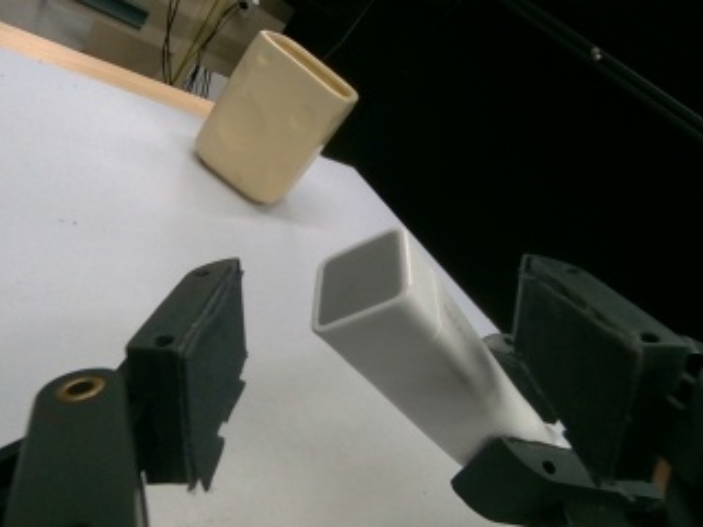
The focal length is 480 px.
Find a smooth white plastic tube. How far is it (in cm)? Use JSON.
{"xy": [387, 317], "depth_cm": 8.2}
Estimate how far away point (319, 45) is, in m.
1.392
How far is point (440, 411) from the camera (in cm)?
10.1
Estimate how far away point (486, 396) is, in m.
0.099
